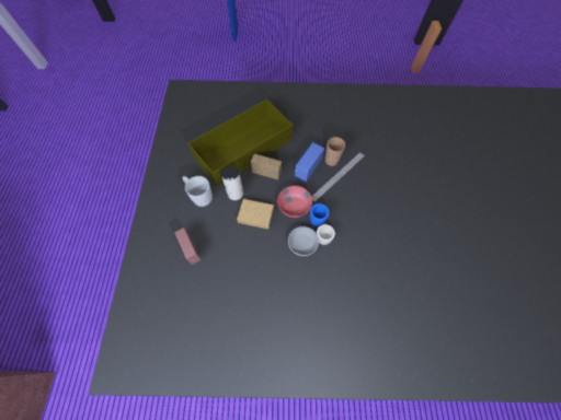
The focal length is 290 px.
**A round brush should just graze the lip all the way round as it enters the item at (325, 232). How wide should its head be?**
4.5 centimeters.

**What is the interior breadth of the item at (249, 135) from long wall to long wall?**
14.9 centimeters.

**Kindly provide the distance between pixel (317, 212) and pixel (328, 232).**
7.6 centimeters.

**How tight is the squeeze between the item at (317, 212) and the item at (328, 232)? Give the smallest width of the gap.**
1.1 centimeters.

